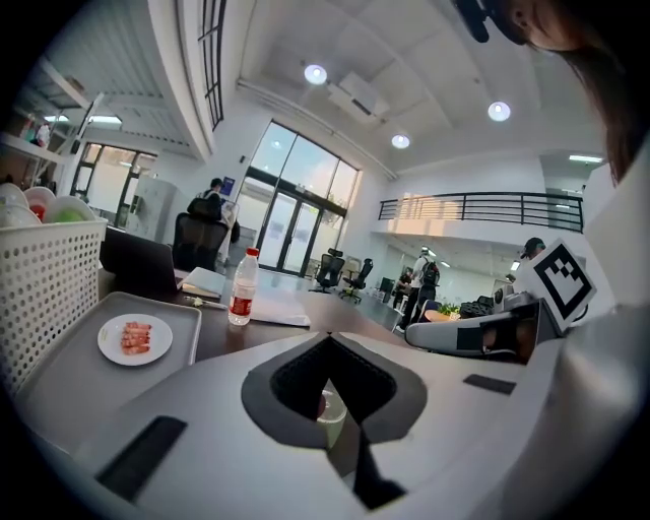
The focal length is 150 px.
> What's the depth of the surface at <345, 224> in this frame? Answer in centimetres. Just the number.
500.0
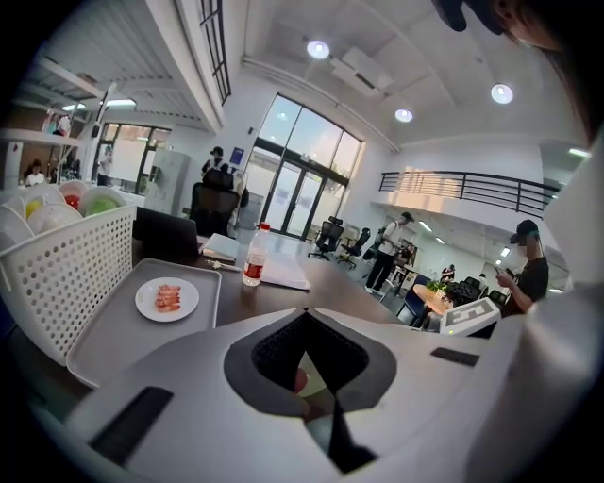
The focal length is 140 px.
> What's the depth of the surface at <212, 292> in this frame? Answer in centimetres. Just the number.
34.1
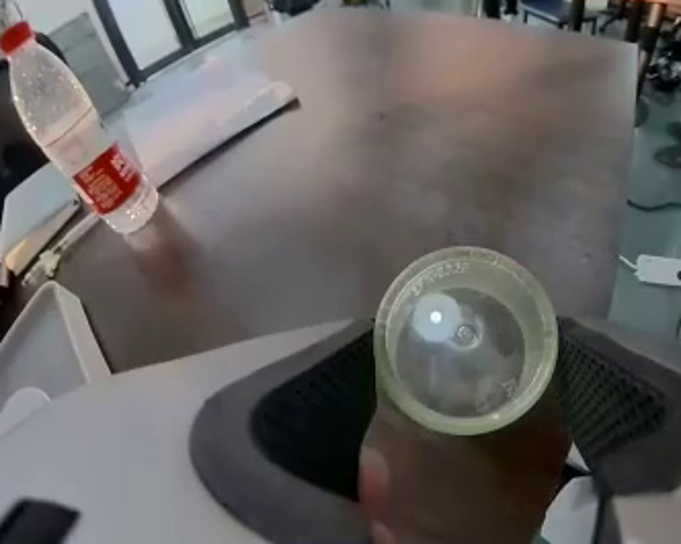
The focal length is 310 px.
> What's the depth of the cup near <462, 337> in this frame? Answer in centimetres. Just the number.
9.6
